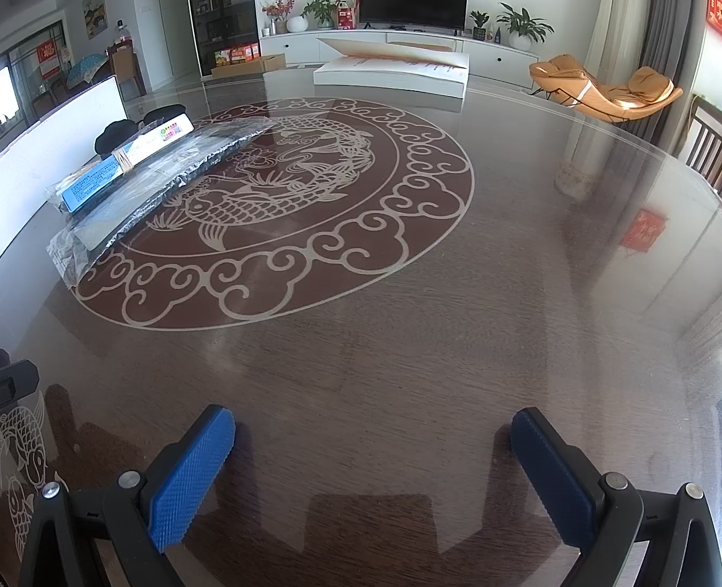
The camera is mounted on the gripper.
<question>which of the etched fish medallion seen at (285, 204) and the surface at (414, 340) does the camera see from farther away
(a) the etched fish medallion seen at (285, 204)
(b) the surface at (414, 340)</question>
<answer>(a)</answer>
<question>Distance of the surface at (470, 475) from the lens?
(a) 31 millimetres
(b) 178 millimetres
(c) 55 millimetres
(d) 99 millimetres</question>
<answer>(d)</answer>
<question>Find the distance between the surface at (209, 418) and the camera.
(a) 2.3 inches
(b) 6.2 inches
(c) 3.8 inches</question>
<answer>(c)</answer>
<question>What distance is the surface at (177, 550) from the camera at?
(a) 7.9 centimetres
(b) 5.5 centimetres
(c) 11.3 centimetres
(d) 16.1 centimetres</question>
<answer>(a)</answer>
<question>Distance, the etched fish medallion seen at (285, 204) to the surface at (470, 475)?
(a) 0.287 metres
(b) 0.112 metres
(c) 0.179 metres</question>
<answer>(c)</answer>
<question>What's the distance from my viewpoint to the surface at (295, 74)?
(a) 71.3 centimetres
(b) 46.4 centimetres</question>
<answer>(b)</answer>
